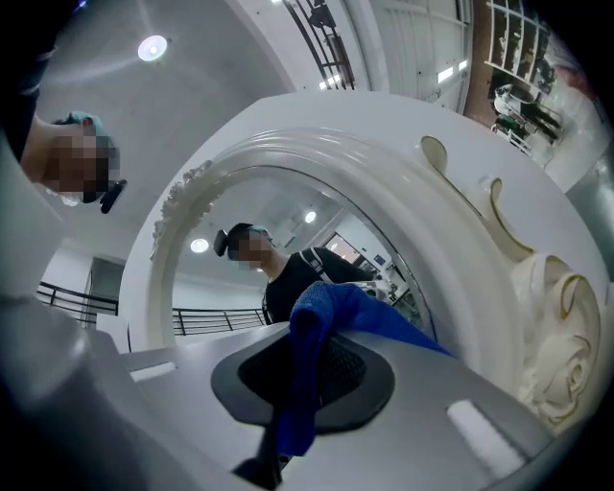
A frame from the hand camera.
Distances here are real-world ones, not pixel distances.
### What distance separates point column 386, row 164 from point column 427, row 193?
35 mm.

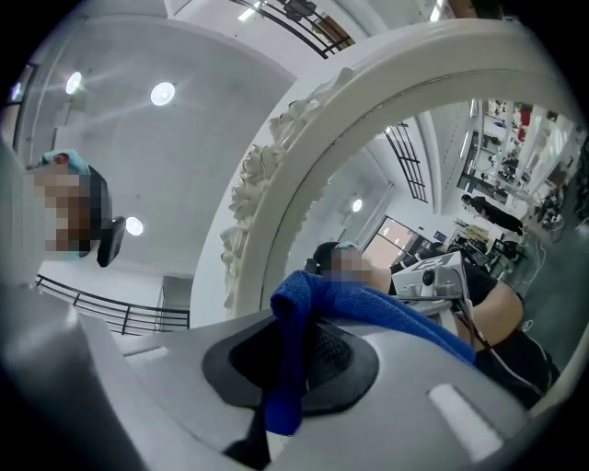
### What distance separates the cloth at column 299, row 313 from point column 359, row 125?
168 mm.

